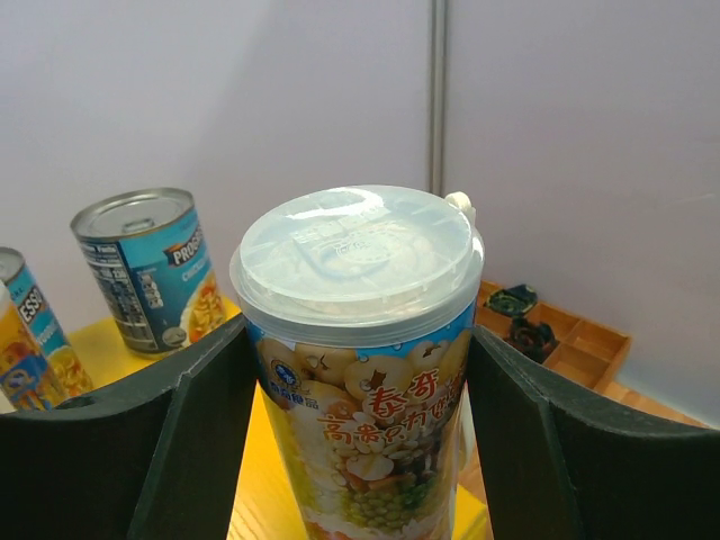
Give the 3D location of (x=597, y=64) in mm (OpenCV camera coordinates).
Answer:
(338, -306, 636)

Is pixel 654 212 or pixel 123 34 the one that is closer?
pixel 123 34

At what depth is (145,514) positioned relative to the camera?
0.072 m

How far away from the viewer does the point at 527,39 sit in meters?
0.690

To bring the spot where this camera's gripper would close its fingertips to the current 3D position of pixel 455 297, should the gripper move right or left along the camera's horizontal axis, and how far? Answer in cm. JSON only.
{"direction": "right", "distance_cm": 2.0}

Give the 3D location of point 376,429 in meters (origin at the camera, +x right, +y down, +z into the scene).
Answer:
(0.002, 0.039, 0.110)

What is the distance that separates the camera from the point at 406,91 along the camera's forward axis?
796mm

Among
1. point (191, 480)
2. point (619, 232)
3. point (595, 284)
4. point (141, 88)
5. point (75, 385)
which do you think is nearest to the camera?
point (191, 480)

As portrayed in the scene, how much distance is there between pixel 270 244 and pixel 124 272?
9.36 inches

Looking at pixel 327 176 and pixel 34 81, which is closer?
pixel 34 81

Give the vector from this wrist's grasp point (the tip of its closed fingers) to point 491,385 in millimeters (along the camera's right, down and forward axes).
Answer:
(33, 10, -36)

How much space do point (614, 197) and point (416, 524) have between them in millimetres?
708

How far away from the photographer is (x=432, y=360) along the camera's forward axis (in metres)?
0.103

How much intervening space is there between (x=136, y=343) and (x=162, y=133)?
309mm

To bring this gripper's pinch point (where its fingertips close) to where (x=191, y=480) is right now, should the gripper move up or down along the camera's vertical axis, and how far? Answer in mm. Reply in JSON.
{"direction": "down", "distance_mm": 23}

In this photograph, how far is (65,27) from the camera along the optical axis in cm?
43.7

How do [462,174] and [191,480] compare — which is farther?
[462,174]

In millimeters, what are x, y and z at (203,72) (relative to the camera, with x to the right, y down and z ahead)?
(-205, -252, 544)

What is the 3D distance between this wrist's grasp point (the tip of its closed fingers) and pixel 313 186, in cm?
60.7

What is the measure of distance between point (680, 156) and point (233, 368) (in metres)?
0.717

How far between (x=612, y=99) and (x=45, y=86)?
721 mm

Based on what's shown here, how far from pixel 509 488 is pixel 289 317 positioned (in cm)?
6.2

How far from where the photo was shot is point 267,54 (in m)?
0.593

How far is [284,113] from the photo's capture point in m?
0.643

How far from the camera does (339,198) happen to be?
0.429ft

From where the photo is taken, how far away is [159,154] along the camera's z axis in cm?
54.3

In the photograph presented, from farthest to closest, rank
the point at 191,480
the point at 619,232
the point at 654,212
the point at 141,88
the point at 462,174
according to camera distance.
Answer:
the point at 462,174
the point at 619,232
the point at 654,212
the point at 141,88
the point at 191,480
